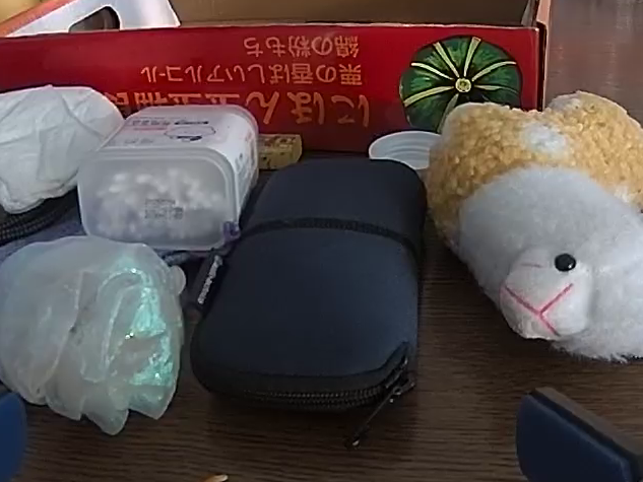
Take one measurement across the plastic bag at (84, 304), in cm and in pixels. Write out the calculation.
True size: about 5.5 cm
Edges: (66, 416), (96, 238)
Size in the image = sqrt((96 - 66)^2 + (416 - 238)^2) = 181 px
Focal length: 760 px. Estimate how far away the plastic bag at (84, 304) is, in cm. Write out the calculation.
Depth = focal length * true size / size in the image = 760 * 5.5 / 181 = 23.1 cm
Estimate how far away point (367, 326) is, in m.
0.23
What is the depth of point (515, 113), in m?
0.28
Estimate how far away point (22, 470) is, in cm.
22.7
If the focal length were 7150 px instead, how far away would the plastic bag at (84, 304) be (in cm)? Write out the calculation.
Depth = focal length * true size / size in the image = 7150 * 5.5 / 181 = 217.3 cm
